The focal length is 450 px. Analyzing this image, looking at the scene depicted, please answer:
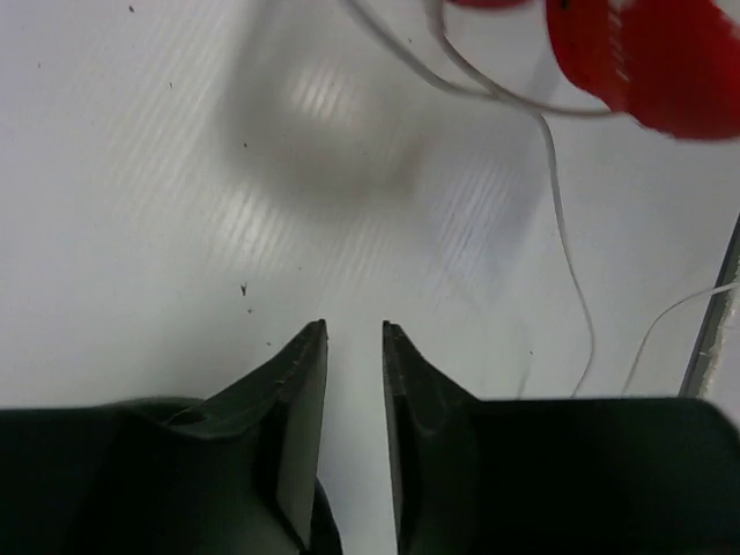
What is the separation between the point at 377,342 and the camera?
0.755ft

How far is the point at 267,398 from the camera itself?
8.6cm

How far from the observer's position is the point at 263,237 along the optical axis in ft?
0.707

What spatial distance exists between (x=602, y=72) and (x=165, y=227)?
0.180m

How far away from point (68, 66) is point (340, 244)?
0.464 ft

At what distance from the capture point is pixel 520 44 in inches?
9.99

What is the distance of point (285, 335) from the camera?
0.715 feet

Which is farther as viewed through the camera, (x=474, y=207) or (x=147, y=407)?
(x=474, y=207)

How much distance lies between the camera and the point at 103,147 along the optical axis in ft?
0.649

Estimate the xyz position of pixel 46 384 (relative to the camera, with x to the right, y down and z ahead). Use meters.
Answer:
(-0.140, 0.045, 0.191)

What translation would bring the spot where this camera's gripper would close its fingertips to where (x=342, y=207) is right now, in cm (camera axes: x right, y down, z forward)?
(-0.9, -5.4, 7.7)

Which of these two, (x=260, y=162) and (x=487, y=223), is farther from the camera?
(x=487, y=223)

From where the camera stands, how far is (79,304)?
0.639ft

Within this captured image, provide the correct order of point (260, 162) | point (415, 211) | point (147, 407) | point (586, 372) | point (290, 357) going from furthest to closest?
point (586, 372)
point (415, 211)
point (260, 162)
point (147, 407)
point (290, 357)

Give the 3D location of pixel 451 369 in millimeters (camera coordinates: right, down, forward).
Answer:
(41, 49, 241)

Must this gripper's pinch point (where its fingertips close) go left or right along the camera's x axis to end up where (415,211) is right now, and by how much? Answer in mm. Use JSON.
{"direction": "right", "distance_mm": 28}

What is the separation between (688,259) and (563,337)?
0.343 ft

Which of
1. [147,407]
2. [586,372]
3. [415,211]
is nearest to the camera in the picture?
[147,407]

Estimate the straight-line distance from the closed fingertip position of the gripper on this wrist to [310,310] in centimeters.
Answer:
7.6

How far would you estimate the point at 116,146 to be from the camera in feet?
0.653

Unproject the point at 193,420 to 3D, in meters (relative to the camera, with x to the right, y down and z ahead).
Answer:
(-0.029, 0.023, 0.072)

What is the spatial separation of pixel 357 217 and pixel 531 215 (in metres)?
0.100

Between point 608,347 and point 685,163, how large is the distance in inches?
5.07

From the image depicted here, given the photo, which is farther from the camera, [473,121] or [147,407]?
[473,121]

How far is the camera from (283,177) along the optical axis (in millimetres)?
218

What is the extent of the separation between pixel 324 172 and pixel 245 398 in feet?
0.515

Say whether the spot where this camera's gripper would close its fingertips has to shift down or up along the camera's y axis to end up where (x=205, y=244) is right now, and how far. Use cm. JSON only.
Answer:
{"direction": "up", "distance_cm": 3.4}
